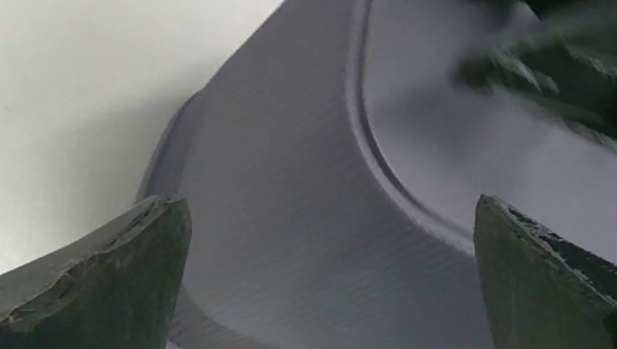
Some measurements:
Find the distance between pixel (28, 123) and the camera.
46.2 cm
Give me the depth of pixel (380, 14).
25.0 cm
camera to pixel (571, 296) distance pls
8.7 cm
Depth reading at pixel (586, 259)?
10.0 cm
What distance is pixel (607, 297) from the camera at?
8.3 cm
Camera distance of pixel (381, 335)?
30.6 cm
